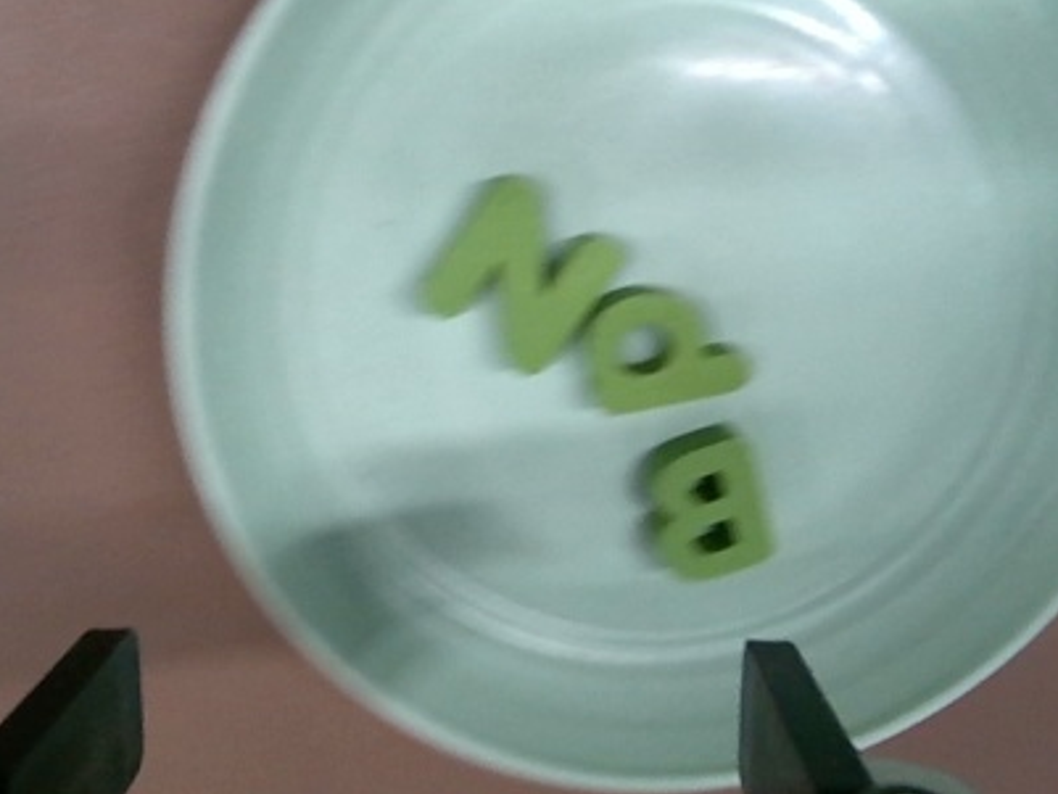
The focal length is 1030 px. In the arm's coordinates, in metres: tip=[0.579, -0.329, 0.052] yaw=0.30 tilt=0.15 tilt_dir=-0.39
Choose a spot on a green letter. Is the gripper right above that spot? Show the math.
Green letter: at (547, 296)
Spot straight below the gripper: (428, 558)
Gap right in the image ≈ 0.025 m
Gap up in the image ≈ 0.055 m
Image right, in the arm's axes = (cos(yaw), sin(yaw)) = (cos(0.30), sin(0.30)) = (0.955, 0.296)
Image up, in the arm's axes = (-sin(yaw), cos(yaw)) = (-0.296, 0.955)
Move = gap right · image right + gap up · image up = 0.025 · (0.955, 0.296) + 0.055 · (-0.296, 0.955) = (0.008, 0.060) m
Goal = tip + move = (0.579, -0.329) + (0.008, 0.060) = (0.587, -0.269) m
Length of the move = √(0.008² + 0.060²) = 0.061 m
Lined up (within 0.02 m)? 0.061 ≥ 0.02, so no
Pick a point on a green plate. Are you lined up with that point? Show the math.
Green plate: at (790, 32)
Spot straight below the gripper: (428, 558)
Gap right in the image ≈ 0.076 m
Gap up in the image ≈ 0.105 m
Image right, in the arm's axes = (cos(yaw), sin(yaw)) = (cos(0.30), sin(0.30)) = (0.955, 0.296)
Image up, in the arm's axes = (-sin(yaw), cos(yaw)) = (-0.296, 0.955)
Move = gap right · image right + gap up · image up = 0.076 · (0.955, 0.296) + 0.105 · (-0.296, 0.955) = (0.041, 0.123) m
Goal = tip + move = (0.579, -0.329) + (0.041, 0.123) = (0.620, -0.206) m
Length of the move = √(0.041² + 0.123²) = 0.130 m
Lined up (within 0.02 m)? 0.130 ≥ 0.02, so no
